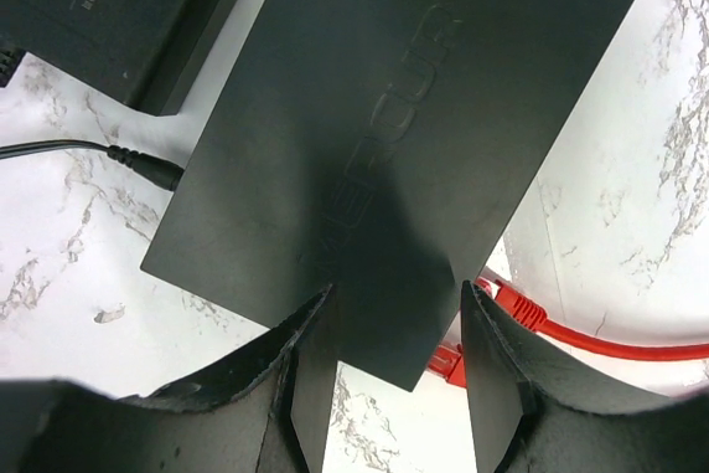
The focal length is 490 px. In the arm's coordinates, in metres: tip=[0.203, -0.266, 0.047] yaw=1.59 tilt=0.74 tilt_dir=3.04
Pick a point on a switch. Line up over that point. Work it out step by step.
Switch: at (397, 124)
Going straight down, the gripper lands at: (394, 288)
Gap right in the image ≈ 0.000 m
Gap up in the image ≈ 0.053 m
Image right, in the arm's axes = (cos(yaw), sin(yaw)) = (cos(1.59), sin(1.59)) = (-0.019, 1.000)
Image up, in the arm's axes = (-sin(yaw), cos(yaw)) = (-1.000, -0.019)
Move = gap right × image right + gap up × image up = 0.000 × (-0.019, 1.000) + 0.053 × (-1.000, -0.019) = (-0.053, -0.001) m
New position = tip + move = (0.203, -0.266) + (-0.053, -0.001) = (0.150, -0.267) m
Distance to move = √((-0.053)² + (-0.001)²) = 0.053 m
Already lined up (within 0.02 m)? 0.053 ≥ 0.02, so no
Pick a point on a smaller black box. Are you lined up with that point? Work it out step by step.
Smaller black box: at (112, 0)
Going straight down, the gripper lands at: (394, 288)
Gap right in the image ≈ -0.076 m
Gap up in the image ≈ 0.084 m
Image right, in the arm's axes = (cos(yaw), sin(yaw)) = (cos(1.59), sin(1.59)) = (-0.019, 1.000)
Image up, in the arm's axes = (-sin(yaw), cos(yaw)) = (-1.000, -0.019)
Move = gap right × image right + gap up × image up = -0.076 × (-0.019, 1.000) + 0.084 × (-1.000, -0.019) = (-0.083, -0.078) m
New position = tip + move = (0.203, -0.266) + (-0.083, -0.078) = (0.120, -0.344) m
Distance to move = √((-0.083)² + (-0.078)²) = 0.114 m
Lined up (within 0.02 m)? 0.114 ≥ 0.02, so no
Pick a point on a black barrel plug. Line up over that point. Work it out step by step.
Black barrel plug: at (148, 166)
Going straight down, the gripper lands at: (394, 288)
Gap right in the image ≈ -0.078 m
Gap up in the image ≈ 0.041 m
Image right, in the arm's axes = (cos(yaw), sin(yaw)) = (cos(1.59), sin(1.59)) = (-0.019, 1.000)
Image up, in the arm's axes = (-sin(yaw), cos(yaw)) = (-1.000, -0.019)
Move = gap right × image right + gap up × image up = -0.078 × (-0.019, 1.000) + 0.041 × (-1.000, -0.019) = (-0.040, -0.079) m
New position = tip + move = (0.203, -0.266) + (-0.040, -0.079) = (0.163, -0.345) m
Distance to move = √((-0.040)² + (-0.079)²) = 0.089 m
Already lined up (within 0.02 m)? 0.089 ≥ 0.02, so no
